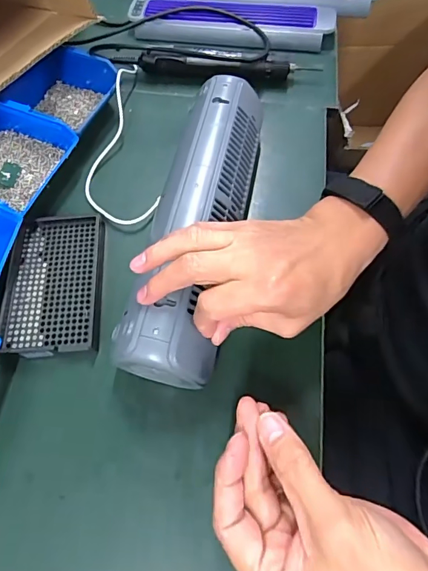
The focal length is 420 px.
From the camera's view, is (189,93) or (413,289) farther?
(189,93)

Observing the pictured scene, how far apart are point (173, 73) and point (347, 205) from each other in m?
0.334

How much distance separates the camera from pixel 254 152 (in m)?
0.427

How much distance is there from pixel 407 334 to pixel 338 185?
0.206m

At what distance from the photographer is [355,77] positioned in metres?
1.201

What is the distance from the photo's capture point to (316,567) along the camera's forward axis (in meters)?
0.269

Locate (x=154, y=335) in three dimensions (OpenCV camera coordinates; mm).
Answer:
(-46, 32, 323)

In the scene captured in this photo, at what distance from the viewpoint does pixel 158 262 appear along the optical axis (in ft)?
1.012

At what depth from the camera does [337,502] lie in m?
0.273

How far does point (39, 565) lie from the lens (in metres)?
0.364

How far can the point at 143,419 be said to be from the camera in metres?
0.393

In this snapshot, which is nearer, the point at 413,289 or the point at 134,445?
the point at 134,445

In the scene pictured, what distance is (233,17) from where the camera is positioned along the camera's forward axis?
54.0cm

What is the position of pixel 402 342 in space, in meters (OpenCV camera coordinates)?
(0.192, 0.050, 0.478)

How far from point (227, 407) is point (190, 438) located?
3.8 cm

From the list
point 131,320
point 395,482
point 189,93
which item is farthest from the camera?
point 189,93

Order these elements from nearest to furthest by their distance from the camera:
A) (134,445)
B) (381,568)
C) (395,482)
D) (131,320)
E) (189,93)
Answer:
(381,568)
(131,320)
(134,445)
(395,482)
(189,93)

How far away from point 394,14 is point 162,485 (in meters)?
1.196

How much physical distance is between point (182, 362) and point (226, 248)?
0.092 metres

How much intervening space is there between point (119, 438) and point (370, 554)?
206 millimetres

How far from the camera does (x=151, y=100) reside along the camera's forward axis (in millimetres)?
515

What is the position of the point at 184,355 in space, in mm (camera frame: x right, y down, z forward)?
(-24, 47, 331)

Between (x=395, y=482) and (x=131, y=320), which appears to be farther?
(x=395, y=482)
